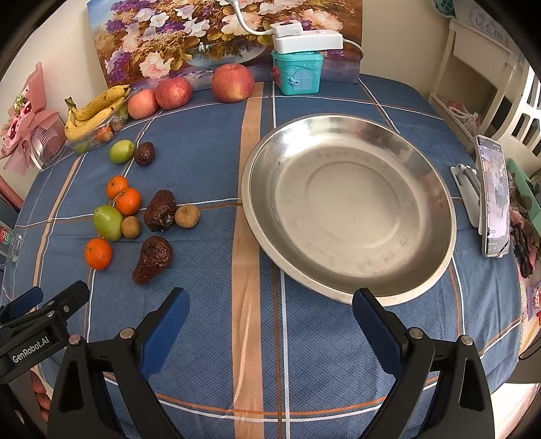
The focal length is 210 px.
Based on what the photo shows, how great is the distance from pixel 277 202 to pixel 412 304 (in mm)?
168

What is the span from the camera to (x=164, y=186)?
23.3 cm

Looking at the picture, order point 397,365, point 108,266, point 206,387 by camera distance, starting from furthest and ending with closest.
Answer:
1. point 108,266
2. point 206,387
3. point 397,365

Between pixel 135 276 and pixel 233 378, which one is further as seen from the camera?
pixel 135 276

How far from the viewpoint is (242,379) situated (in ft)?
0.453

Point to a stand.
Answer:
(467, 195)

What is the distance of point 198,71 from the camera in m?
0.314

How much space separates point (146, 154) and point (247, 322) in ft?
0.826

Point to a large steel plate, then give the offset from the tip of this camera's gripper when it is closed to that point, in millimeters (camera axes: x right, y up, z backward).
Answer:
(348, 206), offset (81, 63, -74)

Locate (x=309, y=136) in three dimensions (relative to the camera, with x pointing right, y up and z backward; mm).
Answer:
(49, 117, -232)

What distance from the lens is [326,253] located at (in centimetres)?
18.2

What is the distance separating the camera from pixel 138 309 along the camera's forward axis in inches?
6.60

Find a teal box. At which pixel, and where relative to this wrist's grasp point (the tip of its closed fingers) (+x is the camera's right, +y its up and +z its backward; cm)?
(298, 73), offset (4.6, 29.8, -13.7)

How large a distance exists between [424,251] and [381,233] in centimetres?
5.2

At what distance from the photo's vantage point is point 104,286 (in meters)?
0.179

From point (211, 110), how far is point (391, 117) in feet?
1.010

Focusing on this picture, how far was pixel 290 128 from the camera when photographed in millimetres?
220

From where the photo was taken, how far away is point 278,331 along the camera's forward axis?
15.5cm

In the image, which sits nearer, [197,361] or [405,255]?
[197,361]

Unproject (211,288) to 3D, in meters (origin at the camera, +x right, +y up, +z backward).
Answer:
(-0.052, -0.051, -0.175)
